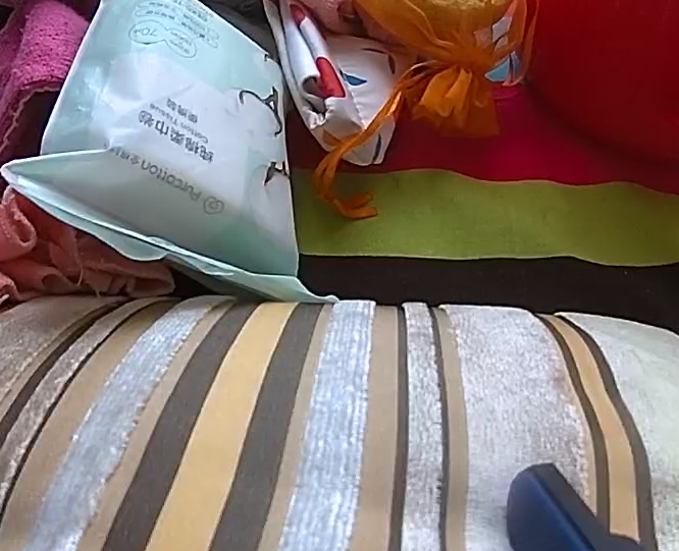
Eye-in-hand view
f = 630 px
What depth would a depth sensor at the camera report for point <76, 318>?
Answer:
Around 16.9 centimetres
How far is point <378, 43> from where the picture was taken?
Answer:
Around 26.6 centimetres
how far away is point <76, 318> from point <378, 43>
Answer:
Around 17.7 centimetres
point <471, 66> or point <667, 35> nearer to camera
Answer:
Point <667, 35>
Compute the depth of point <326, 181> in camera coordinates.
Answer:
Around 25.0 centimetres
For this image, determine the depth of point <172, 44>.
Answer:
Around 20.6 centimetres
